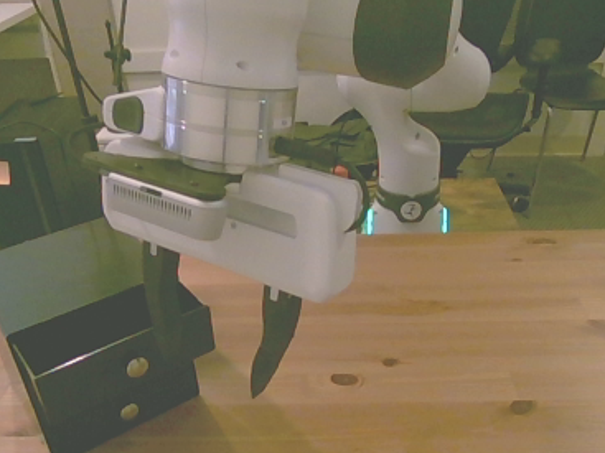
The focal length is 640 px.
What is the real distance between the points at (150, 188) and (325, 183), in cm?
13.6
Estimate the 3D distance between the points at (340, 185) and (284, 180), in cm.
3.5
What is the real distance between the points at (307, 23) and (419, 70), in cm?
8.1
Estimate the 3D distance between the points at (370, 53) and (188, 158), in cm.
13.9
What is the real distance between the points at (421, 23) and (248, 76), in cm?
12.1
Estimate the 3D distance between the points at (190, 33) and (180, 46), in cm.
1.1
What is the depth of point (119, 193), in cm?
46.6
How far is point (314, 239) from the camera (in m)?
0.394
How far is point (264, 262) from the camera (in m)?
0.419
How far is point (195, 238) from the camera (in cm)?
44.2
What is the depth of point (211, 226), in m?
0.432
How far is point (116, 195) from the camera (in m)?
0.468
